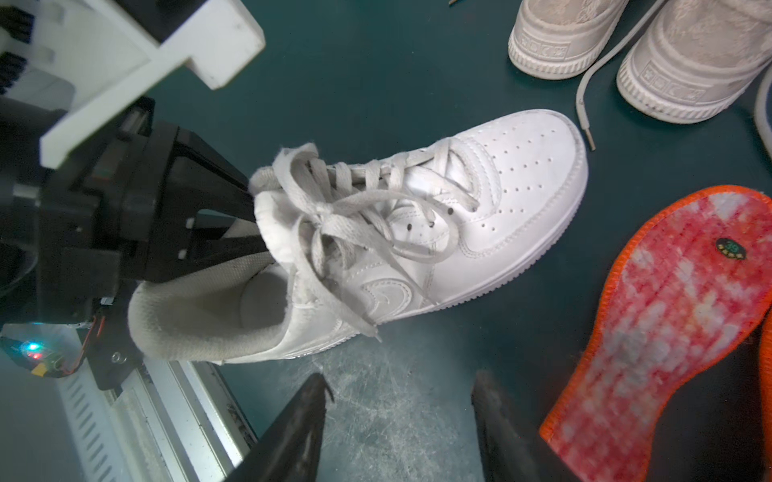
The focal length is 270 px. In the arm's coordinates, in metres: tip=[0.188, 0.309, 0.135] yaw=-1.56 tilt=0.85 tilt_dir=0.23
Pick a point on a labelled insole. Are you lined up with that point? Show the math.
Labelled insole: at (687, 290)
Spot straight below the gripper: (436, 368)
Gap right in the image ≈ 0.171 m
Gap up in the image ≈ 0.049 m
Image right, in the arm's axes = (cos(yaw), sin(yaw)) = (cos(-1.56), sin(-1.56)) = (0.011, -1.000)
Image up, in the arm's axes = (-sin(yaw), cos(yaw)) = (1.000, 0.011)
Move = gap right × image right + gap up × image up = 0.171 × (0.011, -1.000) + 0.049 × (1.000, 0.011) = (0.051, -0.170) m
New position = tip + move = (0.188, 0.309) + (0.051, -0.170) = (0.239, 0.139) m
Length of the move = √(0.051² + (-0.170)²) = 0.177 m
Lined up (within 0.02 m)? 0.177 ≥ 0.02, so no
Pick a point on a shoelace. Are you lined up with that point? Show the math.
Shoelace: at (341, 215)
Spot straight below the gripper: (436, 368)
Gap right in the image ≈ -0.028 m
Gap up in the image ≈ 0.068 m
Image right, in the arm's axes = (cos(yaw), sin(yaw)) = (cos(-1.56), sin(-1.56)) = (0.011, -1.000)
Image up, in the arm's axes = (-sin(yaw), cos(yaw)) = (1.000, 0.011)
Move = gap right × image right + gap up × image up = -0.028 × (0.011, -1.000) + 0.068 × (1.000, 0.011) = (0.068, 0.029) m
New position = tip + move = (0.188, 0.309) + (0.068, 0.029) = (0.256, 0.338) m
Length of the move = √(0.068² + 0.029²) = 0.074 m
Lined up (within 0.02 m)? 0.074 ≥ 0.02, so no
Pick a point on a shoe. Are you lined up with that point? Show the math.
Shoe: at (561, 32)
Spot straight below the gripper: (436, 368)
Gap right in the image ≈ 0.118 m
Gap up in the image ≈ 0.238 m
Image right, in the arm's axes = (cos(yaw), sin(yaw)) = (cos(-1.56), sin(-1.56)) = (0.011, -1.000)
Image up, in the arm's axes = (-sin(yaw), cos(yaw)) = (1.000, 0.011)
Move = gap right × image right + gap up × image up = 0.118 × (0.011, -1.000) + 0.238 × (1.000, 0.011) = (0.239, -0.115) m
New position = tip + move = (0.188, 0.309) + (0.239, -0.115) = (0.427, 0.194) m
Length of the move = √(0.239² + (-0.115)²) = 0.265 m
Lined up (within 0.02 m)? 0.265 ≥ 0.02, so no
